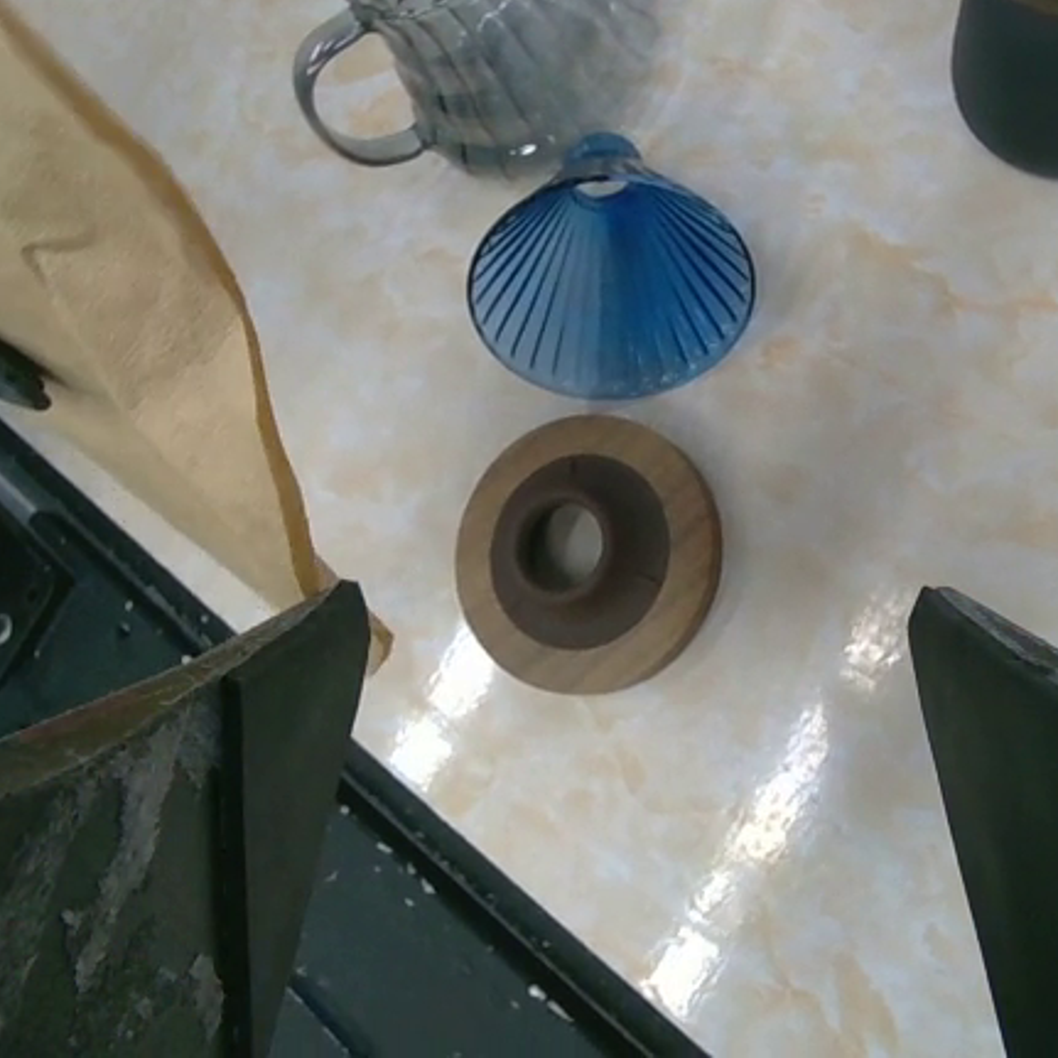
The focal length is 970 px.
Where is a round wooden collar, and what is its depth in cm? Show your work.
Pixel: (595, 634)
Opposite edges: (589, 416), (589, 693)
Size in the image = 693 - 416 = 277 px
Actual size ~ 9.9 cm
Distance = focal length * actual size / size in the image = 970 * 9.9 / 277 = 34.7 cm
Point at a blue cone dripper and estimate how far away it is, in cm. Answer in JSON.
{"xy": [610, 285], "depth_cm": 34.6}
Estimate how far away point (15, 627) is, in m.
0.43
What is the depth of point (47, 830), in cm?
7.0
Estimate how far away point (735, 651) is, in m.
0.33
